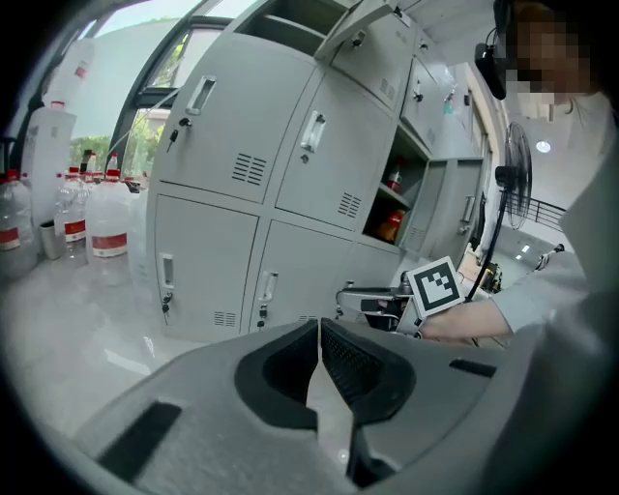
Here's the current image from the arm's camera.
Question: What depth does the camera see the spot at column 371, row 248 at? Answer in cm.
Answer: Depth: 51.6 cm.

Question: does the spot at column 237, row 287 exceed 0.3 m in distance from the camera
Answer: yes

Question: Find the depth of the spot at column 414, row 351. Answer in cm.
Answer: The spot at column 414, row 351 sits about 5.0 cm away.

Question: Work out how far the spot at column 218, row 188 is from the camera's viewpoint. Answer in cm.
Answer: 28.4 cm from the camera.

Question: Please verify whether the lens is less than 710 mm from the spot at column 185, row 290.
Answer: yes

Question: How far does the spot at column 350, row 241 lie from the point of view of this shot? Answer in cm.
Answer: It's about 46.8 cm away.

